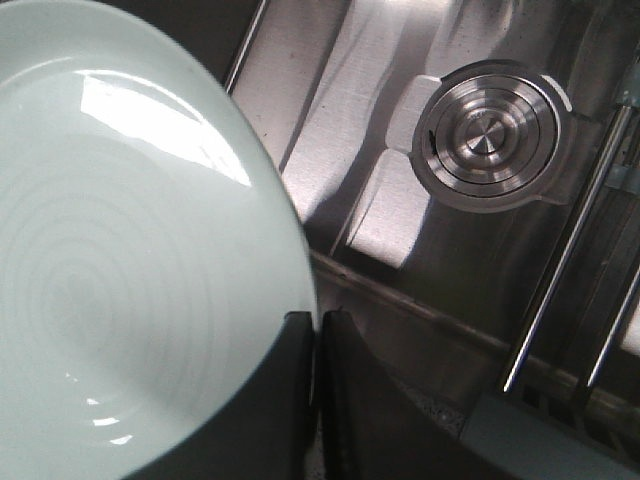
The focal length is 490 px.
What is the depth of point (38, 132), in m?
0.154
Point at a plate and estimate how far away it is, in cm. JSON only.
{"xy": [154, 262], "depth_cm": 14.5}
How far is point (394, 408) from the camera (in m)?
0.076
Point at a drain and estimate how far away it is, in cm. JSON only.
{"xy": [485, 139], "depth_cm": 44.5}
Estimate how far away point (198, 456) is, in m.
0.061
